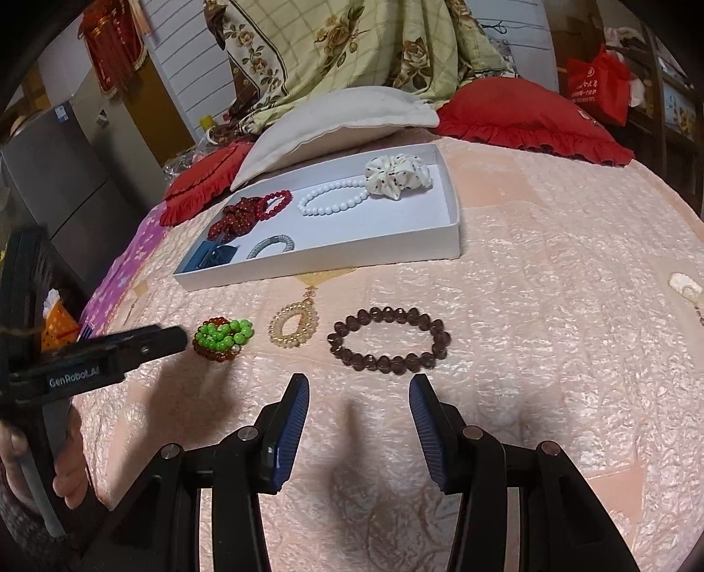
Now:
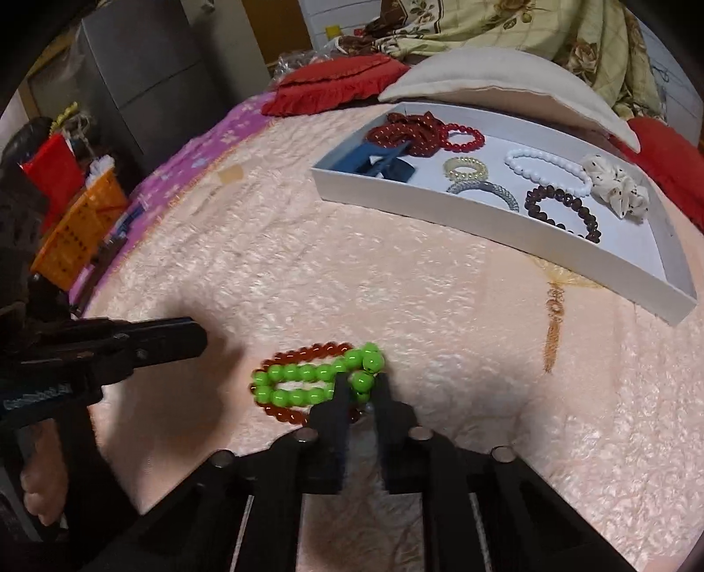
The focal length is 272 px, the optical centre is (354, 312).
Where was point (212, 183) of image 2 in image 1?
[131, 298]
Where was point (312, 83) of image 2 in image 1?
[184, 192]
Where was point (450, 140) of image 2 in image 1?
[267, 209]
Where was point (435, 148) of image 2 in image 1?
[252, 224]
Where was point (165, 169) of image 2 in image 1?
[100, 291]
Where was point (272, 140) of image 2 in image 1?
[165, 251]
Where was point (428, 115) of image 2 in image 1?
[242, 200]
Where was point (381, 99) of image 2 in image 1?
[232, 189]
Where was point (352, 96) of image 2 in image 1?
[211, 195]
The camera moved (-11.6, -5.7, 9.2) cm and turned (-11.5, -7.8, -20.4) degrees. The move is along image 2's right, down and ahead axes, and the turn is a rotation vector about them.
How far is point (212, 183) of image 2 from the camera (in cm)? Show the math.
In image 1: (131, 298)
Lens distortion: too large to triangulate
Depth by eye ≈ 32.1 cm
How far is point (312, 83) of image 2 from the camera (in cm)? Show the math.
In image 1: (184, 192)
Lens distortion: too large to triangulate
Depth by eye ≈ 36.7 cm
